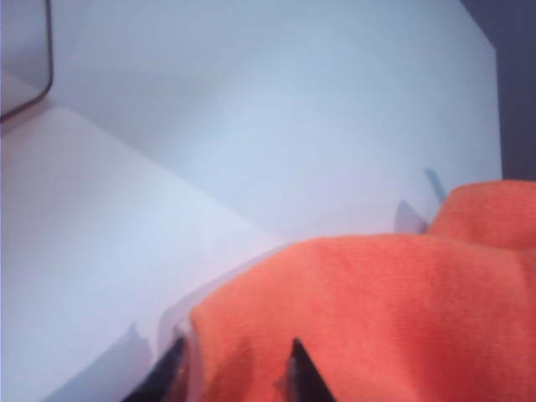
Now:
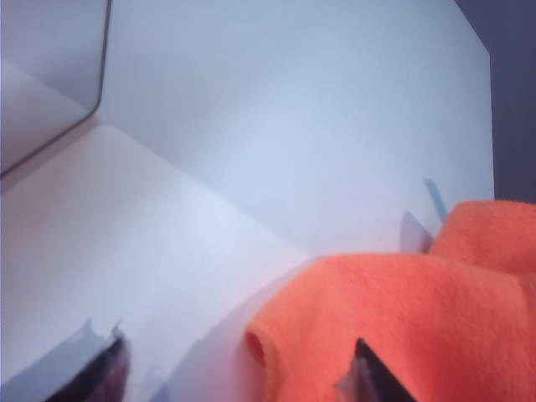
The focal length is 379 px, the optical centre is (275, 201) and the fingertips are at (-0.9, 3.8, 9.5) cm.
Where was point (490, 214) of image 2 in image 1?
[485, 195]
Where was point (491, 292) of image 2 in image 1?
[486, 269]
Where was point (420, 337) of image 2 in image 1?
[409, 323]
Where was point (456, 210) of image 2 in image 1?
[452, 194]
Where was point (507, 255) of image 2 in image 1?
[506, 235]
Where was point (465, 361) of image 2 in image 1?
[458, 345]
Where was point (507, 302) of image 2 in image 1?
[505, 279]
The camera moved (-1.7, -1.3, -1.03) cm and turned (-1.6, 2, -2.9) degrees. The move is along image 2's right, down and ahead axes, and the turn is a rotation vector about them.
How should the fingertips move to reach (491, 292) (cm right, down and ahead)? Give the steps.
Match in image 1: (486, 269)
Lens distortion: small
Corrected for the turn = (486, 269) rotated by (1.6, -2, 2.9) degrees = (465, 267)
Shift in x = 465 − 491 = -26 px
Pixels from centre = 465 − 275 = 190 px
Depth = (focal length × move right − pixels from centre × move ahead) ÷ shift = (379 × (-1.7) − 190 × (-1.03)) ÷ (-26) = (-644.3 − (-195.7)) ÷ (-26) = -448.6 ÷ (-26) = 17.3 cm
Right of the camera = (x − centre x) × depth ÷ focal length = (491 − 275) × 17.3 ÷ 379 = 9.9 cm
Down from the camera = (y − centre y) × depth ÷ focal length = (292 − 201) × 17.3 ÷ 379 = 4.2 cm
Offset = (right, down, depth) − fingertips = (9.9, 4.2, 17.3) − (-0.9, 3.8, 9.5) = (10.8, 0.4, 7.8) cm
Is that point where the fingertips would close? no
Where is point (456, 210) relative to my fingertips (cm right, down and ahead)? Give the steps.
Match in image 1: (452, 194)
Lens distortion: small
Corrected for the turn = (452, 194) rotated by (1.6, -2, 2.9) degrees = (437, 192)
Shift in x = 437 − 456 = -19 px
Pixels from centre = 437 − 275 = 162 px
Depth = (focal length × move right − pixels from centre × move ahead) ÷ shift = (379 × (-1.7) − 162 × (-1.03)) ÷ (-19) = (-644.3 − (-166.86)) ÷ (-19) = -477.44 ÷ (-19) = 25.1 cm
Right of the camera = (x − centre x) × depth ÷ focal length = (456 − 275) × 25.1 ÷ 379 = 12.0 cm
Down from the camera = (y − centre y) × depth ÷ focal length = (210 − 201) × 25.1 ÷ 379 = 0.6 cm
Offset = (right, down, depth) − fingertips = (12.0, 0.6, 25.1) − (-0.9, 3.8, 9.5) = (12.9, -3.2, 15.6) cm
Is that point where the fingertips would close? no
